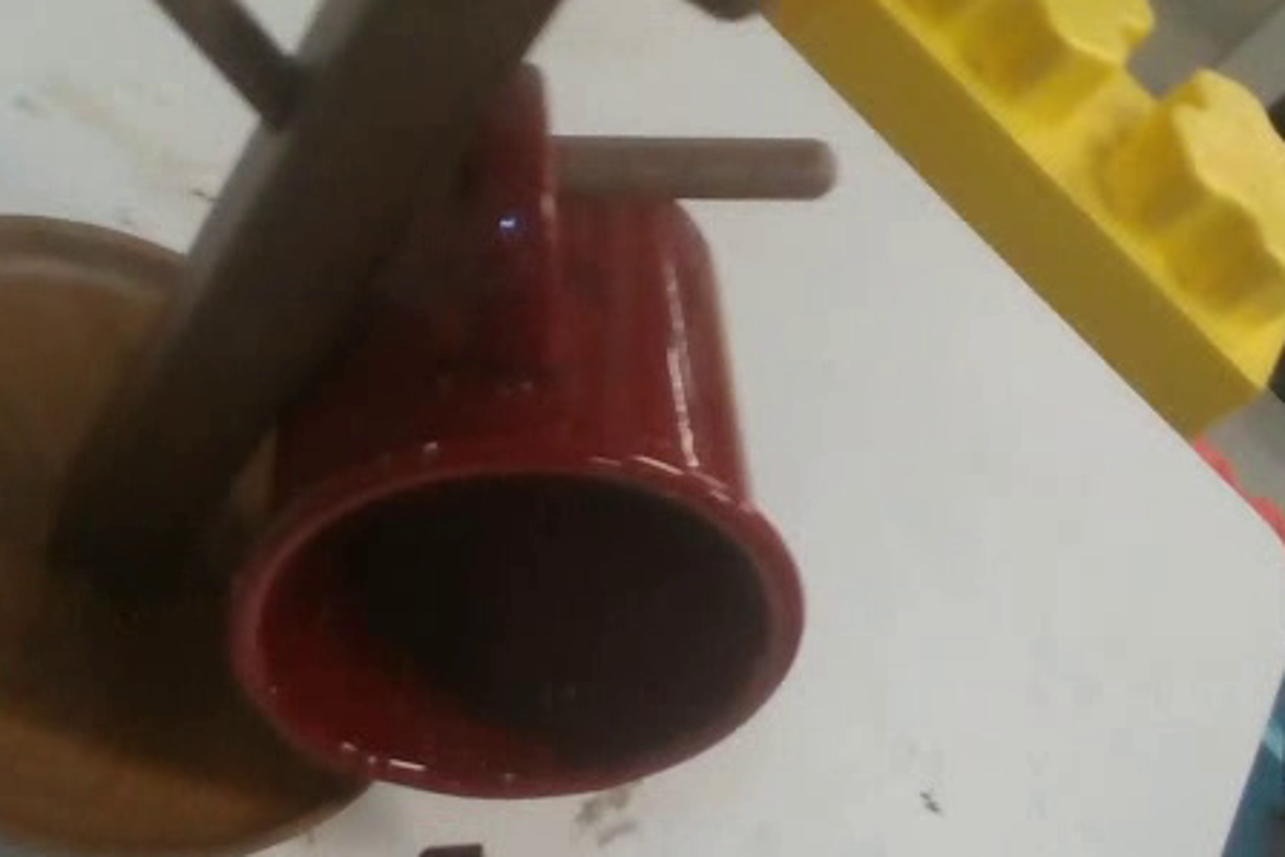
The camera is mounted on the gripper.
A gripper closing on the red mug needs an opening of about 9.4 cm.
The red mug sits 36.5 cm from the camera.
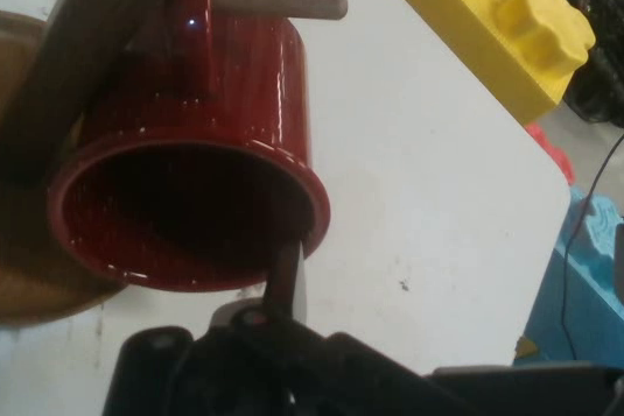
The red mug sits 32.6 cm from the camera.
